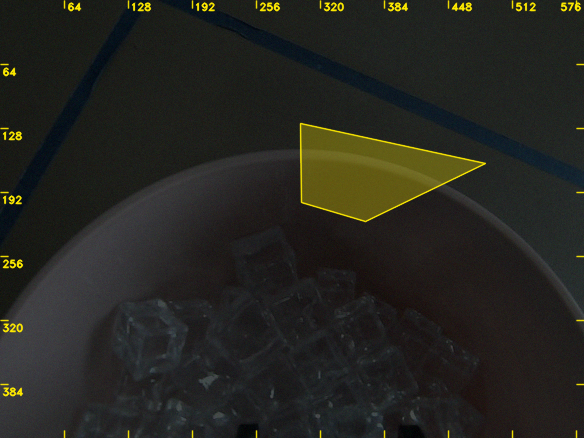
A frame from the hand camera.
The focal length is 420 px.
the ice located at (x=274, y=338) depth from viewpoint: 17.9 cm.
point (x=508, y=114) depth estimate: 25.4 cm.
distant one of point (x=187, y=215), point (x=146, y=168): Point (x=146, y=168).
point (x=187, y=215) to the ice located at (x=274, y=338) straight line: 6.5 cm.
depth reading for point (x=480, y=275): 15.7 cm.
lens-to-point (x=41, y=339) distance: 13.9 cm.
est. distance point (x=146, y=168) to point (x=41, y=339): 11.6 cm.
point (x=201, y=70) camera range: 24.5 cm.
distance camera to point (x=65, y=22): 24.6 cm.
